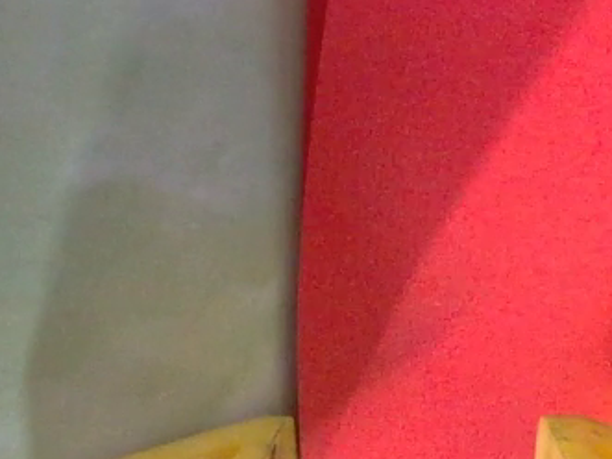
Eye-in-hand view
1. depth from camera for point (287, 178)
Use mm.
85 millimeters
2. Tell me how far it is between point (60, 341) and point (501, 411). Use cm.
8.0 centimeters
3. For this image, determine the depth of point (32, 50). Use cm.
6.5 centimeters
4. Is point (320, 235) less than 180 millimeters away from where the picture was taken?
yes
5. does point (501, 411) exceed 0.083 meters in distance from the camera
yes
